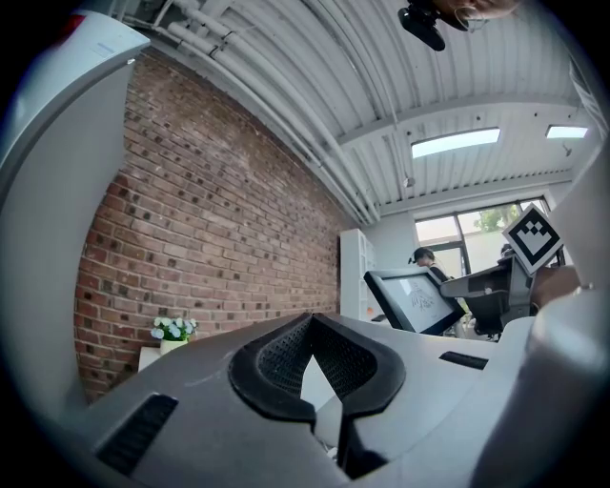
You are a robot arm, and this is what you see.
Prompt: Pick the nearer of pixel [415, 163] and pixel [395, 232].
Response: Pixel [415, 163]

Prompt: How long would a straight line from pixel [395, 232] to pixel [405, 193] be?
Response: Approximately 2.6 feet

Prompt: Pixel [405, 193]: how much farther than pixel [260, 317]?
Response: Approximately 4.8 feet

